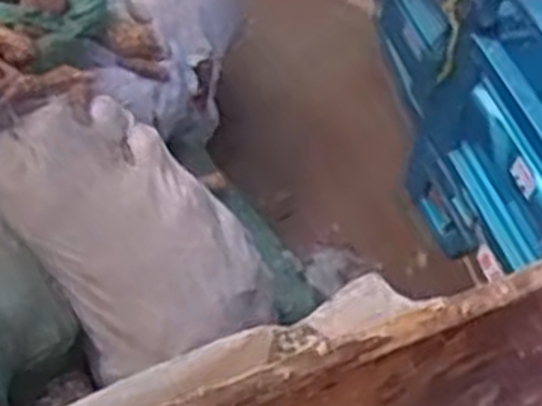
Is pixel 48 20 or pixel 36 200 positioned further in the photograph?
pixel 48 20

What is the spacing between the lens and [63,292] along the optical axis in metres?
1.92

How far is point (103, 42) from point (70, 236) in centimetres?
55.2

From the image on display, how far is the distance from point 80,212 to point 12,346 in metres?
0.32

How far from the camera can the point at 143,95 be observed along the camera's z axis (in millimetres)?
2357

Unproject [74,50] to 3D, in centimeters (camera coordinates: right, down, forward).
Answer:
(-42.8, -33.4, 227.9)

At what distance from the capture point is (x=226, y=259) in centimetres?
211.3

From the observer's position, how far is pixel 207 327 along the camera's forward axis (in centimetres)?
207.5

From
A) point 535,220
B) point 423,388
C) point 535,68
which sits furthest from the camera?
point 535,68

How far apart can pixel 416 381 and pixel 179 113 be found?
1528 millimetres

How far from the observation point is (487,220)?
2.02 meters

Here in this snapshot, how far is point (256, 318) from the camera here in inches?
83.48

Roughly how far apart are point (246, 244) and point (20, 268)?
49.2cm

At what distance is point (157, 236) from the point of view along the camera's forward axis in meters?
2.08

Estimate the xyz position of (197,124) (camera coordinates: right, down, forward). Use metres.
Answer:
(-0.179, -0.193, 2.577)

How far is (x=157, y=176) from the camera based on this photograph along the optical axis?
212.2cm

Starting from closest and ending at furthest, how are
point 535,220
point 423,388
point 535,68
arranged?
point 423,388, point 535,220, point 535,68

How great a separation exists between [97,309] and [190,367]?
39.54 inches

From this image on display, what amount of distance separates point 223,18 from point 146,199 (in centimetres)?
65.4

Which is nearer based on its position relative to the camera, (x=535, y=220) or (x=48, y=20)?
(x=535, y=220)

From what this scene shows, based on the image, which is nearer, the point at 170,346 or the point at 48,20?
the point at 170,346

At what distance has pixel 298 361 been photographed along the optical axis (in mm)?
933

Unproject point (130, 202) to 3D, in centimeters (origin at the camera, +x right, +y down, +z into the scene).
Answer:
(-27.9, -0.2, 207.8)
